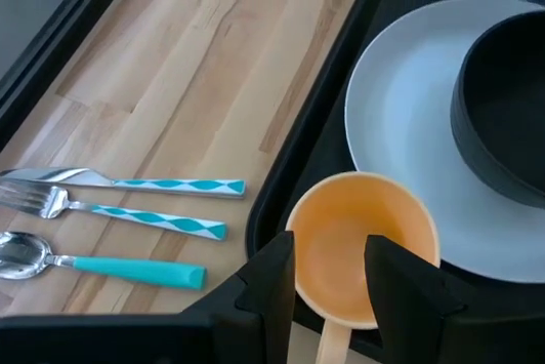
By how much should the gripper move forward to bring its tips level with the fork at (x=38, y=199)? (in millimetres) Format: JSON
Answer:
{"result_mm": 173}
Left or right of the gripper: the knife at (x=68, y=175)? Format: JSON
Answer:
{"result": "left"}
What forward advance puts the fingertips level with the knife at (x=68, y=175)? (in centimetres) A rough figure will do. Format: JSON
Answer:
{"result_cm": 19}
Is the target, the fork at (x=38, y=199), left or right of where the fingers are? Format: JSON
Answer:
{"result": "left"}
